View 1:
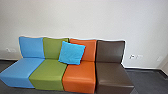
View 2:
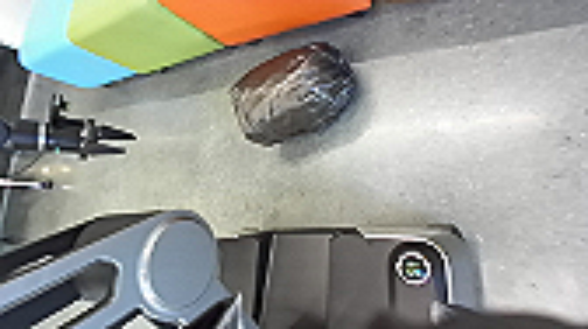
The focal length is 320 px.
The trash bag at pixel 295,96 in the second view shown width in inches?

Roughly 8.9 inches

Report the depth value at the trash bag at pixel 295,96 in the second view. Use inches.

Roughly 33.5 inches

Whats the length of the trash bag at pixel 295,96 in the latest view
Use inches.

Roughly 13.7 inches

